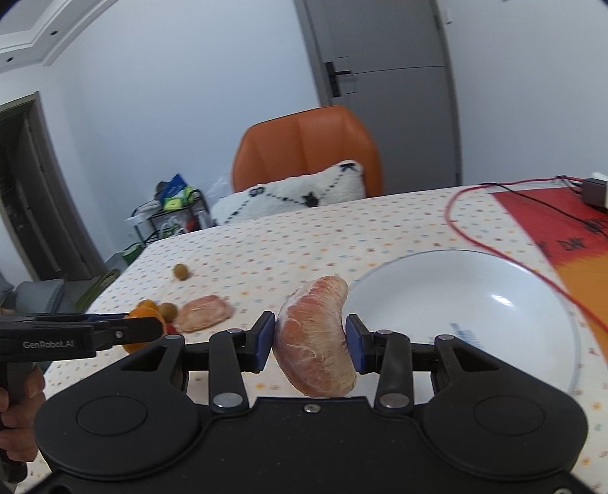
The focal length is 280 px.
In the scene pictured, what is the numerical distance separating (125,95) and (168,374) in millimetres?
2459

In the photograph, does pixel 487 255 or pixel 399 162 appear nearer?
pixel 487 255

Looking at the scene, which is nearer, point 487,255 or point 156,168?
point 487,255

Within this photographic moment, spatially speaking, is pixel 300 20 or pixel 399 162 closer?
pixel 300 20

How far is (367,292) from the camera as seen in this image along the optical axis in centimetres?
25.5

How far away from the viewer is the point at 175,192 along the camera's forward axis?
1.933 metres

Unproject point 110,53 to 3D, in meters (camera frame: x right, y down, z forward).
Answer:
(-1.627, -1.593, 1.404)

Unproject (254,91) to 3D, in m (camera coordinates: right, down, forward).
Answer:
(-0.380, -1.041, 1.611)

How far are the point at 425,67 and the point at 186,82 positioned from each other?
5.251 feet

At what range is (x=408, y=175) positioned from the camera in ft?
5.937

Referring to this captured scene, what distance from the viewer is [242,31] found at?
4.541 feet

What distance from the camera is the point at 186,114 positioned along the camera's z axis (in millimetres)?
1713

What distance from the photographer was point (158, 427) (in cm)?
4.2

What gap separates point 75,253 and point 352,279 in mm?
3156

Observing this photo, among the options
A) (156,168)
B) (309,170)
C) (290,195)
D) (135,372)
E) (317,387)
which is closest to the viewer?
(135,372)

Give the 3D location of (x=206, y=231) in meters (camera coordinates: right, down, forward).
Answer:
(-0.224, -0.042, 0.572)

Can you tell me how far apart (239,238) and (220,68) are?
1648 mm

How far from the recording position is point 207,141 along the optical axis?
1813 mm

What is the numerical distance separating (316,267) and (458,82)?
170.7 cm

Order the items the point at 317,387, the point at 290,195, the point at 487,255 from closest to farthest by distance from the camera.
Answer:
1. the point at 317,387
2. the point at 487,255
3. the point at 290,195

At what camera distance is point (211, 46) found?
144.1 cm

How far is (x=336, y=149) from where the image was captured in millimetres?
882

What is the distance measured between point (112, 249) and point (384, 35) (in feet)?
10.049
